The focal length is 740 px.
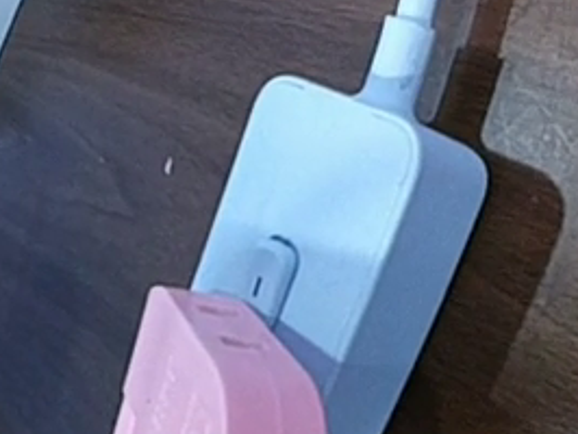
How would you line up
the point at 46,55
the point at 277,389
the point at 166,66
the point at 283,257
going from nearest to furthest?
the point at 277,389 → the point at 283,257 → the point at 166,66 → the point at 46,55

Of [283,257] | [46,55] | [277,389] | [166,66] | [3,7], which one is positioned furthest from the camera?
[3,7]

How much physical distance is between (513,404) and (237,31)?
12.1cm

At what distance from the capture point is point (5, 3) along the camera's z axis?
303 mm

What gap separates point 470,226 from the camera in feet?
0.44

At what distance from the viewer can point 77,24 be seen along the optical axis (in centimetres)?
26.4

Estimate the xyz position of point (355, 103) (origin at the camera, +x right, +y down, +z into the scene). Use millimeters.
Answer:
(12, -20, 128)

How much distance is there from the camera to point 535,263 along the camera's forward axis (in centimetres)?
12.9

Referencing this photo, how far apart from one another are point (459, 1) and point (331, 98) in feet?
0.13

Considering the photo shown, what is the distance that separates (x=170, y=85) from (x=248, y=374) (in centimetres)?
13.0

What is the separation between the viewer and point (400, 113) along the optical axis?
0.13 m

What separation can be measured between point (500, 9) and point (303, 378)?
0.08 meters

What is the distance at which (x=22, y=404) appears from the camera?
264mm

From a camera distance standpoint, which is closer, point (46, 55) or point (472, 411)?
point (472, 411)

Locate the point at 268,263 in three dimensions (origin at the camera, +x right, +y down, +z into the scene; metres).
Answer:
(-0.004, 0.009, 0.135)

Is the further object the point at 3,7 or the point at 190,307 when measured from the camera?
the point at 3,7

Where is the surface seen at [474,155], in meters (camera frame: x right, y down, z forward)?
(0.034, -0.011, 0.133)

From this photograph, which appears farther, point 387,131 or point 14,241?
point 14,241

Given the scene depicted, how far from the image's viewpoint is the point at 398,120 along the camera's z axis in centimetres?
12.1

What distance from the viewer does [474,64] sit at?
14.3 centimetres

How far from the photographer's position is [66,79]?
0.26 meters

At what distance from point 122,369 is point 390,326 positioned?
0.379ft
